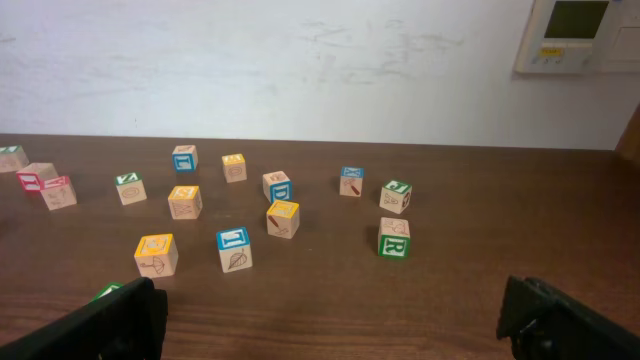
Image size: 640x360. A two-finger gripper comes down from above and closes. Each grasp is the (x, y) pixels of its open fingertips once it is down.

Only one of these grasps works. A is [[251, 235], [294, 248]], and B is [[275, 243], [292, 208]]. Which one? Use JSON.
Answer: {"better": "B", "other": "misses"}

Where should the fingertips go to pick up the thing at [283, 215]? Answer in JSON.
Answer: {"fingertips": [[264, 220], [305, 229]]}

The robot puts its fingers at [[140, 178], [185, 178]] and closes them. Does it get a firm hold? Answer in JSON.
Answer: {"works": false, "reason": "misses"}

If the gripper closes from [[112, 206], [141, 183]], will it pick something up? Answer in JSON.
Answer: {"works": true}

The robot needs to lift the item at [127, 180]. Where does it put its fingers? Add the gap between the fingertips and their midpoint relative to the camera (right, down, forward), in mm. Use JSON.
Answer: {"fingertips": [[109, 193], [156, 195]], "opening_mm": 67, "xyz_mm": [-252, 21, 441]}

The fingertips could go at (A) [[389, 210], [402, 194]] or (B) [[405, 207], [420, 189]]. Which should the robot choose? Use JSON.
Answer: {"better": "A", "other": "finger_hits_object"}

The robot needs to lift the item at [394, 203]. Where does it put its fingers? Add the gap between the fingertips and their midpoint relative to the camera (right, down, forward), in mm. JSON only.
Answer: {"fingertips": [[377, 195], [413, 209]], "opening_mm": 54, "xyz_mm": [106, 31, 441]}

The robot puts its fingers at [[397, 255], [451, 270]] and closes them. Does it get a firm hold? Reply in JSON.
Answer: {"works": false, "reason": "finger_hits_object"}

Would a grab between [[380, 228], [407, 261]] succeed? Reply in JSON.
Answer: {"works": true}

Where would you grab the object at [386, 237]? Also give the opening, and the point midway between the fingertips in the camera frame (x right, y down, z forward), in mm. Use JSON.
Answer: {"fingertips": [[367, 241], [415, 246]], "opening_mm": 53, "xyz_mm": [84, 73, 365]}

